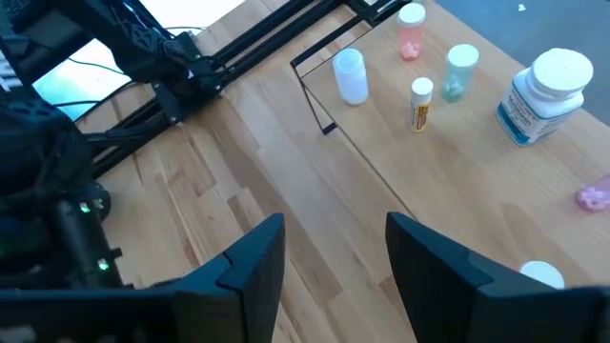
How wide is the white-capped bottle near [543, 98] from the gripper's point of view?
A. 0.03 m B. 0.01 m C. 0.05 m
C.
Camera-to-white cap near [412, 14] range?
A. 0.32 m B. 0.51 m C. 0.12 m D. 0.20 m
A.
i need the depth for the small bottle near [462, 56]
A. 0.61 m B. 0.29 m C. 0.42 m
B.
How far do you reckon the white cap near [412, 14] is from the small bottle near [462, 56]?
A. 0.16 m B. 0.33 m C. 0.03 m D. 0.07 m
D.
